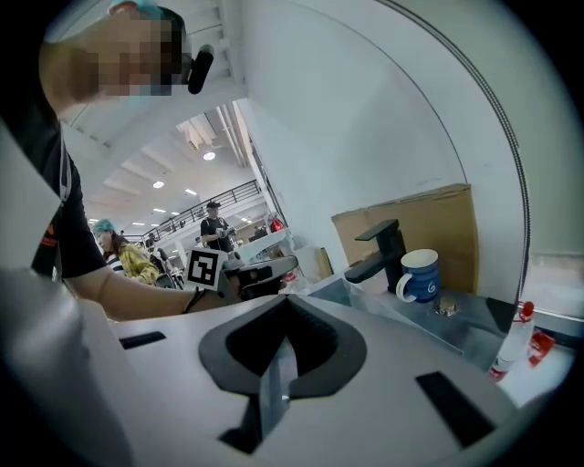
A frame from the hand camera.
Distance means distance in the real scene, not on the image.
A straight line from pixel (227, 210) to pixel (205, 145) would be 296.2 centimeters long.
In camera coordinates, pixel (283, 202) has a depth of 222.6 centimeters.
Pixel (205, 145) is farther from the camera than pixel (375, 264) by 429.4 centimeters.
